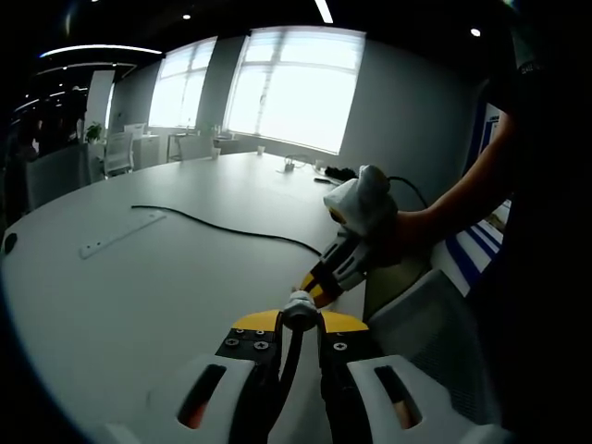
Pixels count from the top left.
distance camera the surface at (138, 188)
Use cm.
It's 60.7 cm away.
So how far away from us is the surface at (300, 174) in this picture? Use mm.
Depth: 1395 mm.
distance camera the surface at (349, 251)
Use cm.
I'd say 26.0 cm.
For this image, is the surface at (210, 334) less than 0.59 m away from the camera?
yes
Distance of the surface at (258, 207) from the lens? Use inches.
Close to 27.1 in.
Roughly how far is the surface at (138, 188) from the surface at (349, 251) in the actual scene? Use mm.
About 842 mm.
